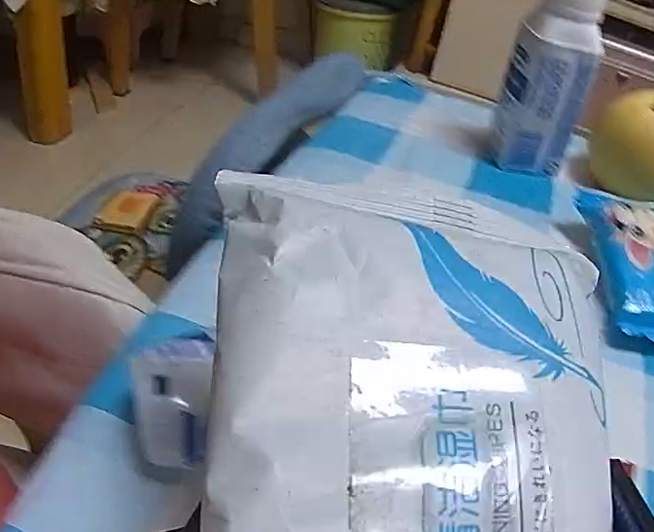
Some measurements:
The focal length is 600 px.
(1) From this vantage point, how far off is pixel (x=388, y=0) (millimeters)?
Solution: 1375 mm
(2) From this vantage point, how far off is pixel (x=475, y=293) (millimeters)?
Solution: 113 mm
(3) From this vantage point, how far off is pixel (x=134, y=460) (millimeters)?
Solution: 196 mm
(4) From this vantage point, how far off is pixel (x=499, y=244) (millimeters)?
Solution: 123 mm
(5) From this vantage point, how far off is pixel (x=59, y=517) (millimeters)?
Solution: 174 mm
